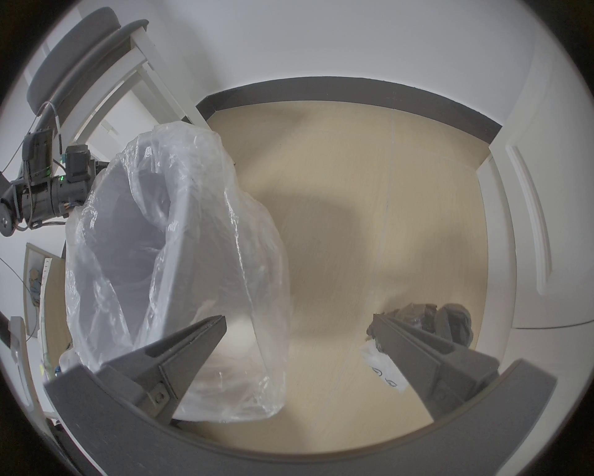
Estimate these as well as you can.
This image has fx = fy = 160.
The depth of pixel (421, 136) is 34.2 centimeters.
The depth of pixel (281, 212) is 34.1 centimeters.
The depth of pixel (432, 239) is 25.5 centimeters.
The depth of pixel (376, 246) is 27.6 centimeters.
